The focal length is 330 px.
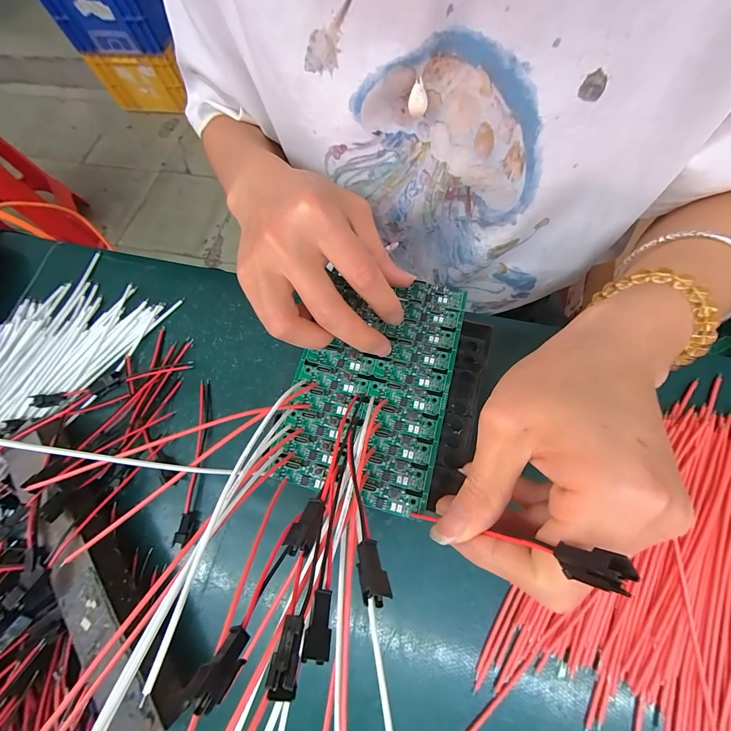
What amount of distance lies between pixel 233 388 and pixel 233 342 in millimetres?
35

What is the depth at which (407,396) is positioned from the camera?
19.3 centimetres

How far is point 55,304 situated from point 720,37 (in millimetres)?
418

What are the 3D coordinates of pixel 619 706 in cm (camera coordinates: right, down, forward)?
(12.3, 16.6, 15.9)

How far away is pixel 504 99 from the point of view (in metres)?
0.16

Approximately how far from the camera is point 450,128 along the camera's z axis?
183 mm

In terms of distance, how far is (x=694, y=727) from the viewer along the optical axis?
6.02 inches

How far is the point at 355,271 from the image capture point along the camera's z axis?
16.8 cm

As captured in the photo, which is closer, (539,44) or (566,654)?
(539,44)

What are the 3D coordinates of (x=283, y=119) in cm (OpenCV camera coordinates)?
(-6.0, -18.0, 24.1)

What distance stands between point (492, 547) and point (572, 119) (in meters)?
0.20

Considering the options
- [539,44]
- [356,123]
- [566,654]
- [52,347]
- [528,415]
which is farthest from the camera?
[52,347]

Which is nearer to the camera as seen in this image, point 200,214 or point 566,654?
point 566,654

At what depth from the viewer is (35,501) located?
18.5cm

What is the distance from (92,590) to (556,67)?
337 mm

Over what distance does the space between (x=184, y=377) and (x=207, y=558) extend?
0.12 meters

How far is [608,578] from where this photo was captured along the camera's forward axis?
0.08 m

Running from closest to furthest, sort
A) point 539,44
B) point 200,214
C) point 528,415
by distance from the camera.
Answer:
point 528,415, point 539,44, point 200,214

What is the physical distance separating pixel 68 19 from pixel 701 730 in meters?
2.09

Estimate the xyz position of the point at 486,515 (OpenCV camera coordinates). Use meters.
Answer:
(0.047, 0.059, 0.129)

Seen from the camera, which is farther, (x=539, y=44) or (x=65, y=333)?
(x=65, y=333)

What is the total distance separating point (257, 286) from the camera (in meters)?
0.17

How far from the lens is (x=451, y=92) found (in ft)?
0.57
